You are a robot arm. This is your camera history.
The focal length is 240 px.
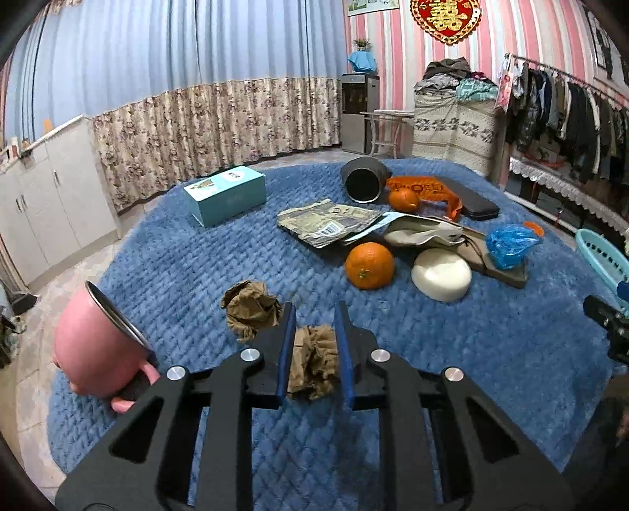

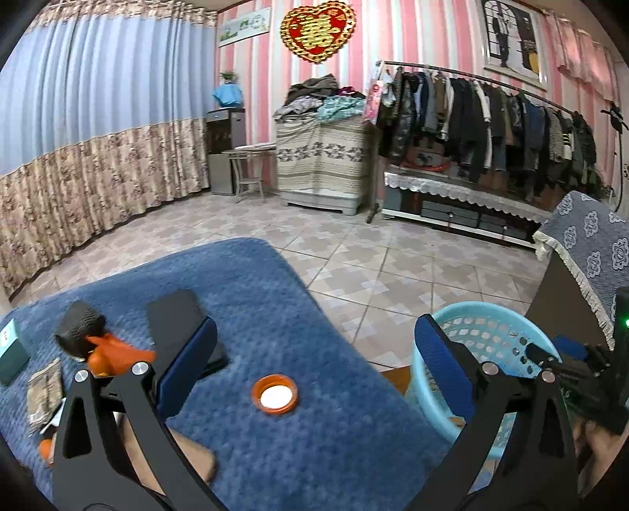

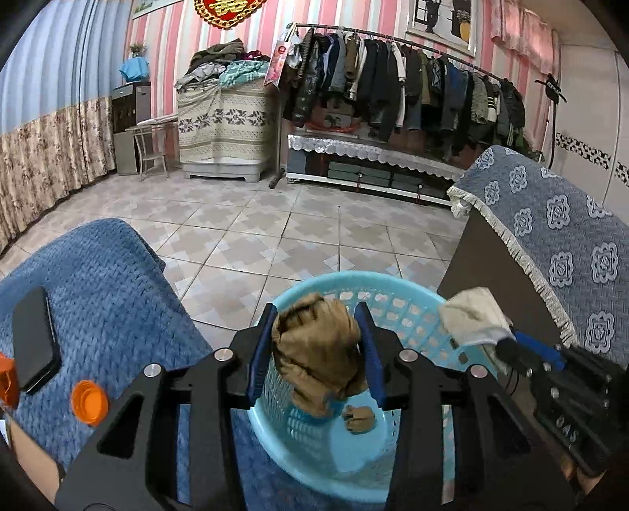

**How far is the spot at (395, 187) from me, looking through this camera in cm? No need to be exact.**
186 cm.

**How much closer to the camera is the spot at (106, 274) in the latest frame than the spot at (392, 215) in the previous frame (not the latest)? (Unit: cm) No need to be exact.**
171 cm.

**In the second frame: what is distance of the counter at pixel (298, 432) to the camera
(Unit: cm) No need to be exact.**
17 cm.

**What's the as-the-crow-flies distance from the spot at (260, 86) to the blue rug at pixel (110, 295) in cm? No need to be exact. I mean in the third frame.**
172 cm.

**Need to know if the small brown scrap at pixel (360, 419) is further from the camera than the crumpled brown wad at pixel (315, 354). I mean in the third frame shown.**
Yes.

